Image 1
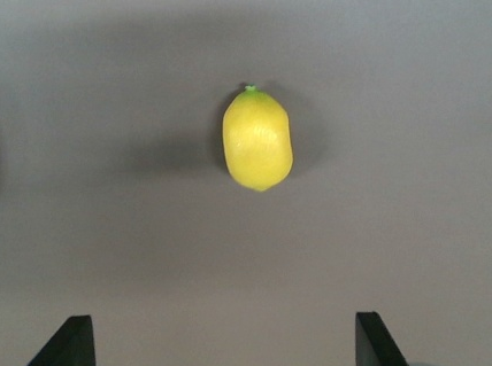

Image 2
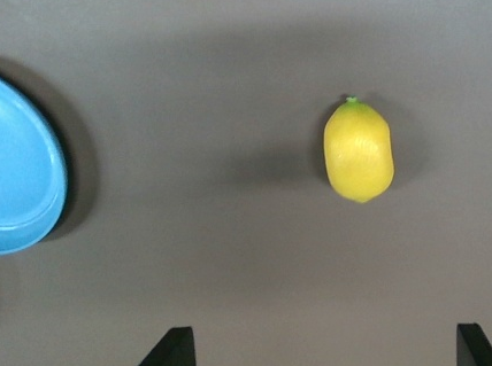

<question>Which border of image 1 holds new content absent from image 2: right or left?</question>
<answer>right</answer>
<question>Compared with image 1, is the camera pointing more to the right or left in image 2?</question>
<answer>left</answer>
